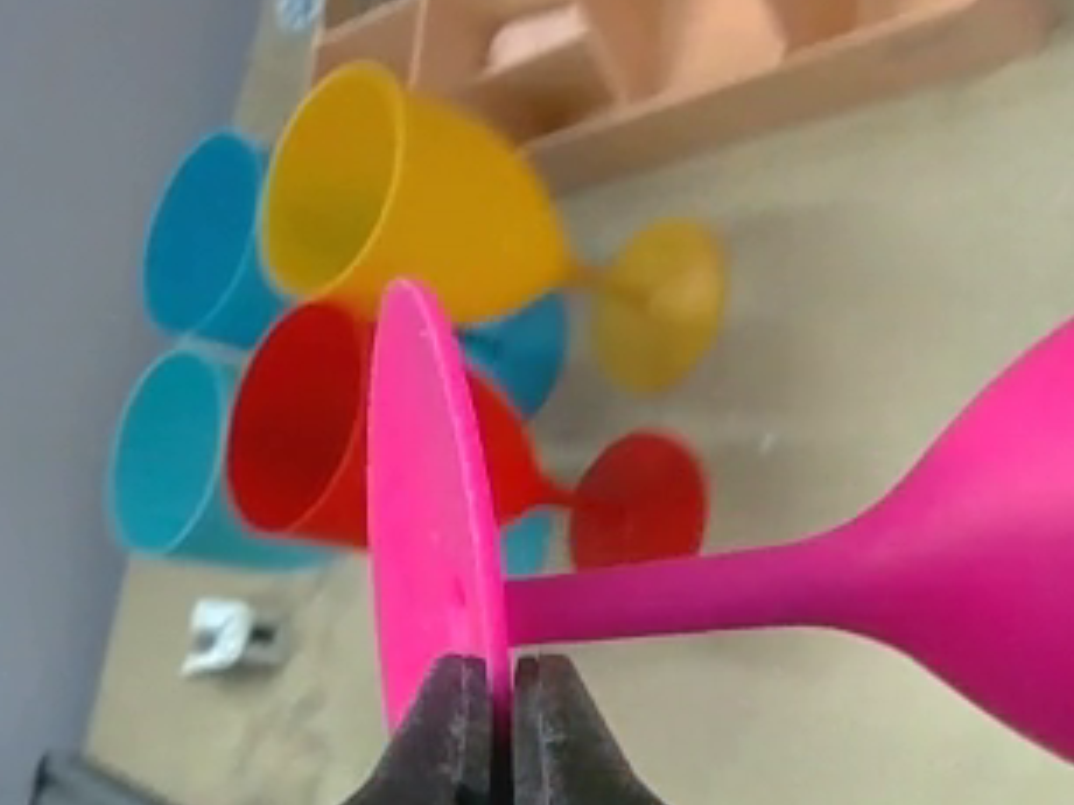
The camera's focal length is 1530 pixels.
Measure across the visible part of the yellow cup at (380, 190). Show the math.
Physical span ≈ 10.8 cm
Opposite edges: (272, 168), (559, 229)
Span in the image = √((559 − 272)² + (229 − 168)²) = 293 px
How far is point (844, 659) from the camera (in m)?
0.526
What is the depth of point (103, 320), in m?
0.929
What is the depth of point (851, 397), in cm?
54.6
